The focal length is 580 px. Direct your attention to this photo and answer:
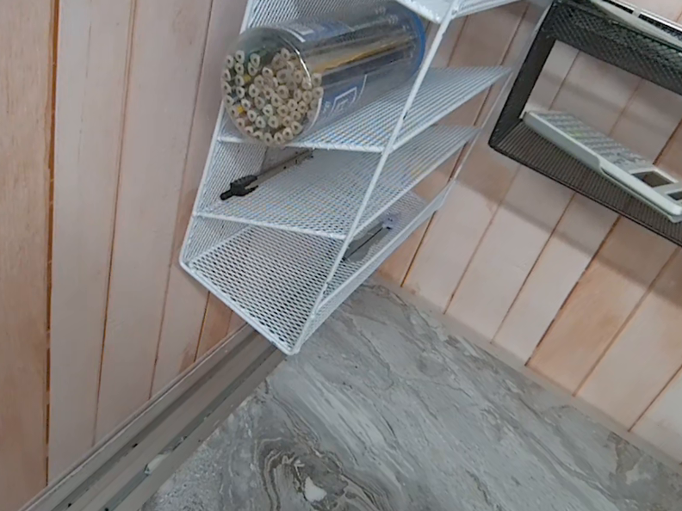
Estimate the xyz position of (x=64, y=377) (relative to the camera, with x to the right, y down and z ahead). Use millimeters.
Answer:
(-210, 86, 434)

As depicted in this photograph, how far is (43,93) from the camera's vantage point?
0.30 meters

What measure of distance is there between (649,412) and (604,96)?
1.131 ft

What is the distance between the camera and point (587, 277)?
66.5 cm

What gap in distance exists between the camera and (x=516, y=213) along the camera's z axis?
677 millimetres

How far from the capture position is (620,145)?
1.883 feet

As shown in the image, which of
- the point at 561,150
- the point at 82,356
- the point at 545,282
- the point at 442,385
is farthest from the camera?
the point at 545,282

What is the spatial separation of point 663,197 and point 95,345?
1.577 feet

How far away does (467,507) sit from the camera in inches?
21.06

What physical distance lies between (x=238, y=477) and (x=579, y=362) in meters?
0.43

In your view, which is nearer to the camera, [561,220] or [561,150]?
[561,150]

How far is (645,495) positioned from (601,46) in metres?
0.42

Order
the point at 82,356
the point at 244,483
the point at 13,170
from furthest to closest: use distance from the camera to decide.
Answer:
the point at 244,483, the point at 82,356, the point at 13,170

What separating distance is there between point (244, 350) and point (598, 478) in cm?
38.3

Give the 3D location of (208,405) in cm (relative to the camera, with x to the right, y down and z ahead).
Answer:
(-12.6, 13.2, 54.8)

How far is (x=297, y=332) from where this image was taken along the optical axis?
441 millimetres

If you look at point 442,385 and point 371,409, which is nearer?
point 371,409

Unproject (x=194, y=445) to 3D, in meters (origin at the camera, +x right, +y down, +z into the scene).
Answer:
(-0.129, 0.154, 0.504)

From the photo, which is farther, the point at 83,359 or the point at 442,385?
the point at 442,385

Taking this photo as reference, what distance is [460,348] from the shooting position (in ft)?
2.28

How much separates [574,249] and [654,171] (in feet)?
0.45

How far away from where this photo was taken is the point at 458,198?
70.5 centimetres

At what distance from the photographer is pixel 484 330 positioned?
75.3cm
